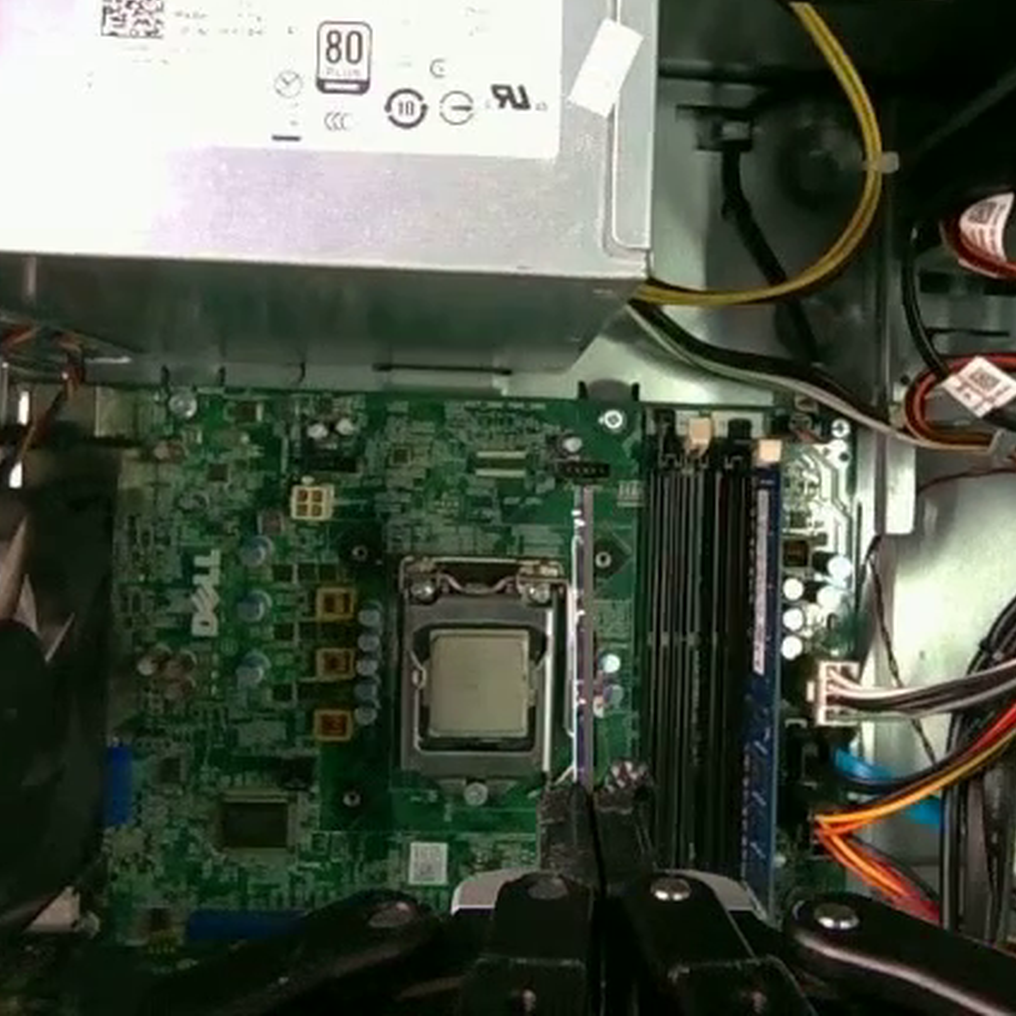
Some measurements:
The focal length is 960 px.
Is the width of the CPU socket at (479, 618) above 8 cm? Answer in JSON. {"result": false}
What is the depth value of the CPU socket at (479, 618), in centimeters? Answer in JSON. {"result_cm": 28.9}
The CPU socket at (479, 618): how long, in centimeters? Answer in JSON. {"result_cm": 6.6}
